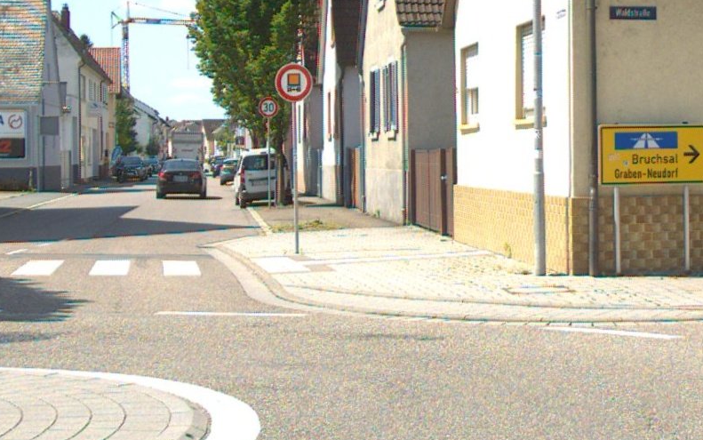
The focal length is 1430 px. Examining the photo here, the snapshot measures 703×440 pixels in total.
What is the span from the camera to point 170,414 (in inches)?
318

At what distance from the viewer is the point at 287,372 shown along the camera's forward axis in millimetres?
9956

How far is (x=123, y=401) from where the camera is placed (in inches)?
337

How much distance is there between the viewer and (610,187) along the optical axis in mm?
17161

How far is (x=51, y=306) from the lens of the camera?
15.5m

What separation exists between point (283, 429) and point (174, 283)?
11.0 m

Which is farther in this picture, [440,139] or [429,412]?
[440,139]

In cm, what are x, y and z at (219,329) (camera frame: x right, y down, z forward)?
(-118, 93, 1309)

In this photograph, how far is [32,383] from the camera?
364 inches

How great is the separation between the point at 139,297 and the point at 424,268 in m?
4.20

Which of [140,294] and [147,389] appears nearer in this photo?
[147,389]

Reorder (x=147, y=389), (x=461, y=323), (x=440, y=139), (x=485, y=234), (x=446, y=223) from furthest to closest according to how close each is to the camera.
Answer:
(x=440, y=139) > (x=446, y=223) > (x=485, y=234) > (x=461, y=323) > (x=147, y=389)

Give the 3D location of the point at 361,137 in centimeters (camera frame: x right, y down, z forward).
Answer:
(29, -241, 4384)

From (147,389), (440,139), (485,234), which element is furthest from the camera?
(440,139)

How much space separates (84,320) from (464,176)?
1164 centimetres

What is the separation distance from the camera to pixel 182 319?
45.6ft

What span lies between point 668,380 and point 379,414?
214 centimetres

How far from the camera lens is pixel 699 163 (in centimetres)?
1713

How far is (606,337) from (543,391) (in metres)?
3.17

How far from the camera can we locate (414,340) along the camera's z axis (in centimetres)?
1229

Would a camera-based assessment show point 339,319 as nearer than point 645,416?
No

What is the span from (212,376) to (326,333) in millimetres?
3016

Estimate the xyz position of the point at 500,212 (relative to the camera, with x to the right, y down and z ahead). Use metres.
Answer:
(2.22, -0.10, 21.27)
